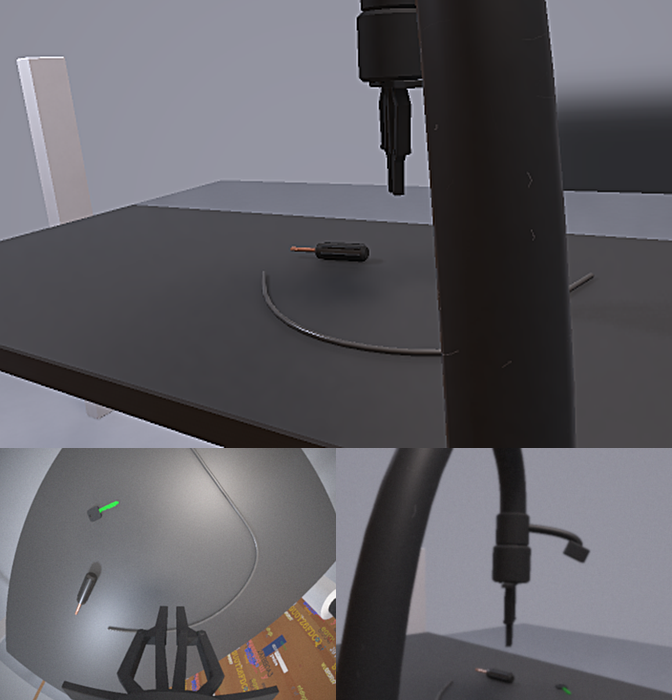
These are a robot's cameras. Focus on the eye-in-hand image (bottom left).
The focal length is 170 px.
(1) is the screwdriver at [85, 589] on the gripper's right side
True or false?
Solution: false
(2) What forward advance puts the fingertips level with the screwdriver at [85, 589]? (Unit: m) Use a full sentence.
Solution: To be level with the screwdriver at [85, 589], the gripper must still advance 0.088 meters.
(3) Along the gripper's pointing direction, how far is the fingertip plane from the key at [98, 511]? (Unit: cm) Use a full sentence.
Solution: Depth-wise, along the approach, the key at [98, 511] lies in front of the fingers by 10.1 centimeters.
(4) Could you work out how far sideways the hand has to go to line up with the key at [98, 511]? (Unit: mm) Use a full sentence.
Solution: The side-to-side move that centers the gripper on the key at [98, 511] is 112 millimeters to the left.
